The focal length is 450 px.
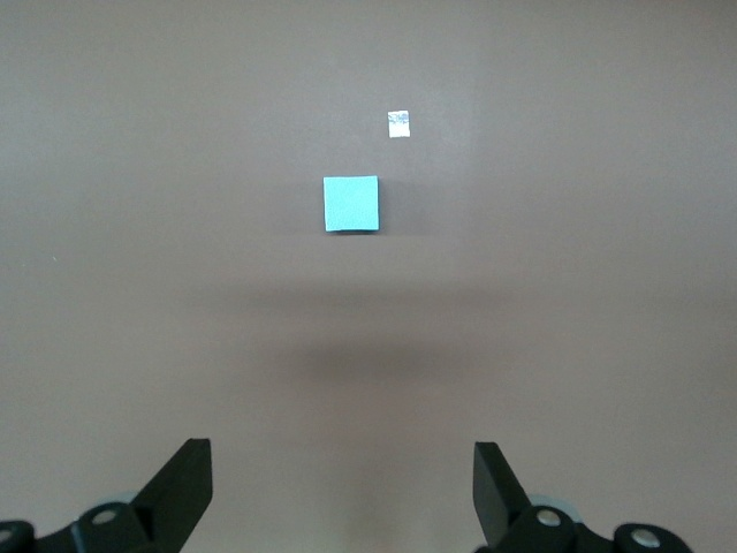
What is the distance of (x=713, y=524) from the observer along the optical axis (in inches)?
24.99

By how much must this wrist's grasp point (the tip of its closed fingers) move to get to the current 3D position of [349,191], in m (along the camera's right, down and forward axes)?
(-0.015, -0.164, 0.344)

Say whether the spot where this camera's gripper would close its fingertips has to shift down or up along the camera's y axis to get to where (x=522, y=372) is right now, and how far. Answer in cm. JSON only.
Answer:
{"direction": "down", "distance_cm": 6.0}

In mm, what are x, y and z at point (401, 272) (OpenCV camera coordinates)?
(38, -12, 576)

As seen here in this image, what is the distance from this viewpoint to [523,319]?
1.915ft

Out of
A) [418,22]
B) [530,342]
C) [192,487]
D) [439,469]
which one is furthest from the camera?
[439,469]

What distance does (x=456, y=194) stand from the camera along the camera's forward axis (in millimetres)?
555

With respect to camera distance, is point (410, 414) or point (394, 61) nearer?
point (394, 61)

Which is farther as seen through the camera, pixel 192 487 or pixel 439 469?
pixel 439 469

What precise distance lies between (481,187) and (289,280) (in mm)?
271

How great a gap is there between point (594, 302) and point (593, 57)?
29.7 cm

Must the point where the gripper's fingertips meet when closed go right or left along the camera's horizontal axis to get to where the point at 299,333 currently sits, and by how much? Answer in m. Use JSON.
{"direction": "left", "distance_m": 0.086}

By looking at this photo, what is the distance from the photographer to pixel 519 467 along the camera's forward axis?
62.5cm

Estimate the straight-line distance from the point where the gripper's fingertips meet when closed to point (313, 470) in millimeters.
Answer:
520

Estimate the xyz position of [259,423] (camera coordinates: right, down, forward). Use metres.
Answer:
(-0.157, 0.199, 0.624)

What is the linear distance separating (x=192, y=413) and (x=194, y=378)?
5.2 centimetres

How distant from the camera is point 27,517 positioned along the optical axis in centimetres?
66.4

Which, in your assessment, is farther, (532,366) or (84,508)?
(84,508)

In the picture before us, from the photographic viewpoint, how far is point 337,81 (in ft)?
1.746

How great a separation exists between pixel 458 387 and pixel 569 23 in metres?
0.466

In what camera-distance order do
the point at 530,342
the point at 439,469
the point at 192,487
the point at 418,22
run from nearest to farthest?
1. the point at 192,487
2. the point at 418,22
3. the point at 530,342
4. the point at 439,469

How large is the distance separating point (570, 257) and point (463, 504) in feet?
1.243

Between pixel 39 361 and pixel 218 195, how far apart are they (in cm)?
35.0

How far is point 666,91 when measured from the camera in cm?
52.4

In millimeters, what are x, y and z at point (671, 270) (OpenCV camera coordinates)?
(383, -15, 565)

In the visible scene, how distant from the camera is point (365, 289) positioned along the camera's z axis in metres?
0.582

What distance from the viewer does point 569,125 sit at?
0.535 metres
